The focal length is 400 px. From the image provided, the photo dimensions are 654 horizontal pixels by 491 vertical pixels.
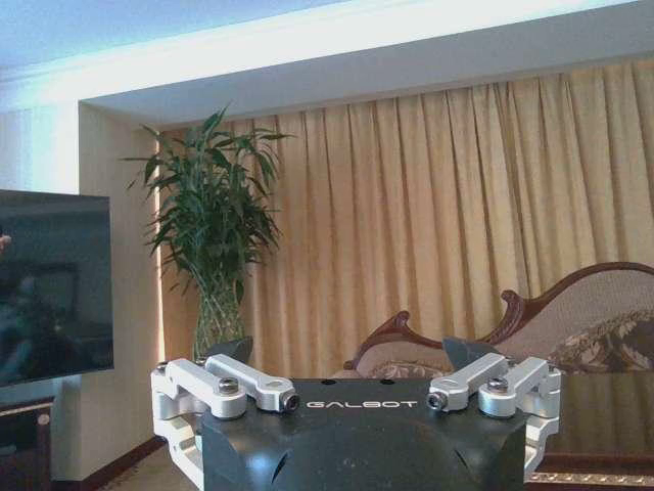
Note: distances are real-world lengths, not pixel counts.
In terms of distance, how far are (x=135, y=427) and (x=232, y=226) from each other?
61.45 inches

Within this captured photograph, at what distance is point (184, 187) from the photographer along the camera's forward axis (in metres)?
2.19

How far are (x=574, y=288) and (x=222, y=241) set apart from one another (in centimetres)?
184.6

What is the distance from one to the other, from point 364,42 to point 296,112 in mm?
1001

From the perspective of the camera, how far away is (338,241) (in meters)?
2.83

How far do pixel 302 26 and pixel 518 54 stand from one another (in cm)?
121.8

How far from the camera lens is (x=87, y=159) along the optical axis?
242.2 cm

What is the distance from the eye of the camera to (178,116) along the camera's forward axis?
274.1 cm

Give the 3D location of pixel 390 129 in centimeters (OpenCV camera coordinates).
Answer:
(44.0, -85.5, 282.5)

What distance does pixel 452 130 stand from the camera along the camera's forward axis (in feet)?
8.98

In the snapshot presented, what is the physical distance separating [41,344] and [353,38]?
7.175ft

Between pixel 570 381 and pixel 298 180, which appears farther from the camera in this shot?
pixel 298 180

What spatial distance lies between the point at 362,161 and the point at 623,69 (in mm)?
1781

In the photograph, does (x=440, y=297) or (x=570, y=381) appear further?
(x=440, y=297)

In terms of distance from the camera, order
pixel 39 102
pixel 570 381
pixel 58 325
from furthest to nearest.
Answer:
pixel 39 102 > pixel 58 325 > pixel 570 381

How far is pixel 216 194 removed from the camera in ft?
7.16

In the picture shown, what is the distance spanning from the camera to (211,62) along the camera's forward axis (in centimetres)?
221.2

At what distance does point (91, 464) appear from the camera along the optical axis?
7.495ft

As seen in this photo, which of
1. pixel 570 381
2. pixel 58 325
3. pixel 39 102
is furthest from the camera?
pixel 39 102

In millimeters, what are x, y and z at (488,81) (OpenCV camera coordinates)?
(1071, -1131, 2664)

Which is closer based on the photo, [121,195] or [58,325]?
[58,325]

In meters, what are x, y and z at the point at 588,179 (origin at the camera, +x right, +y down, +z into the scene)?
(1.679, -0.463, 2.579)

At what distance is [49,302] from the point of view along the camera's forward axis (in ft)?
6.57
